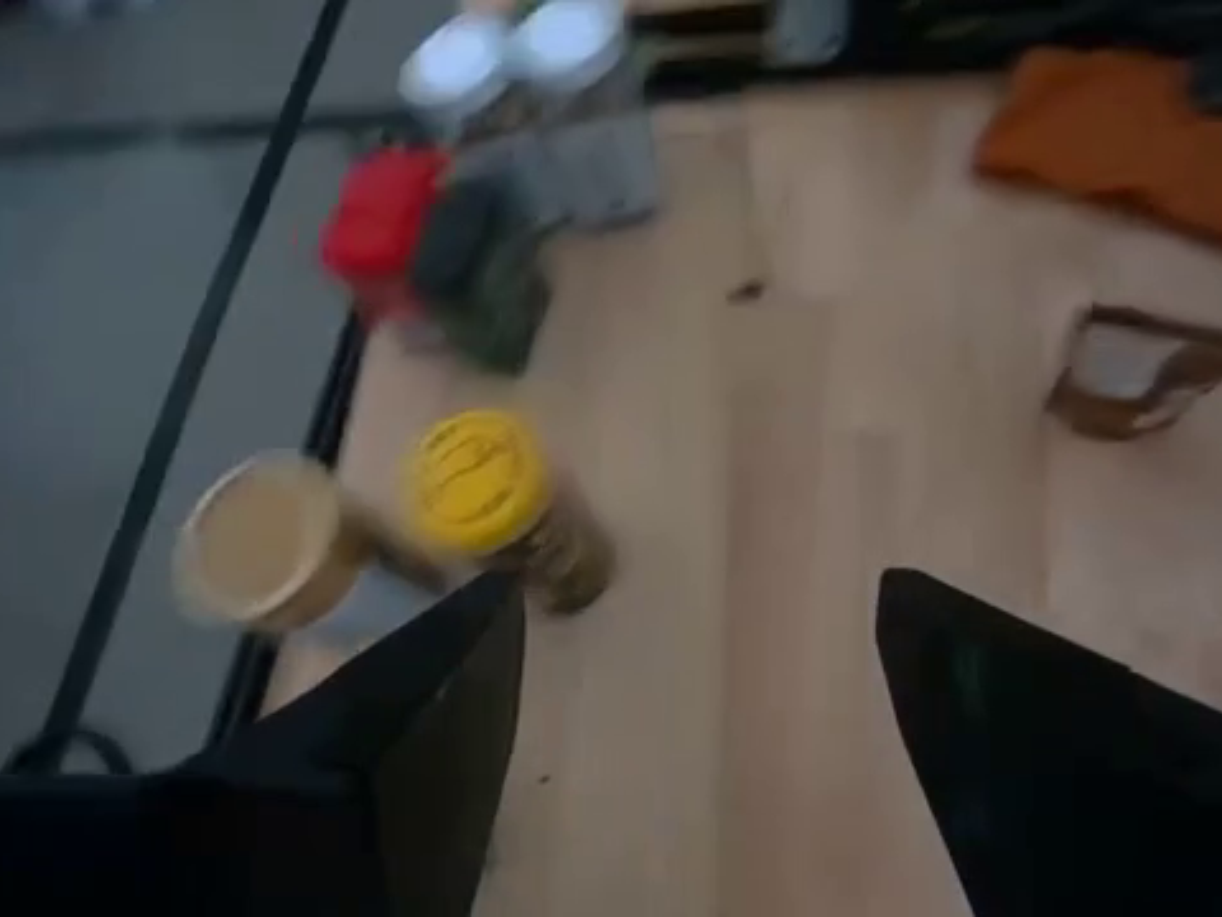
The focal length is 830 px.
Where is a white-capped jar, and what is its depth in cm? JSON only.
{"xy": [576, 59], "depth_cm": 33.8}
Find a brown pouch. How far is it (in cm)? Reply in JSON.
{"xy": [1146, 360], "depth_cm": 40.1}
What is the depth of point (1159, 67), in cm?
54.9
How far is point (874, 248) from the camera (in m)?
0.562
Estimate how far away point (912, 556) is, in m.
0.478
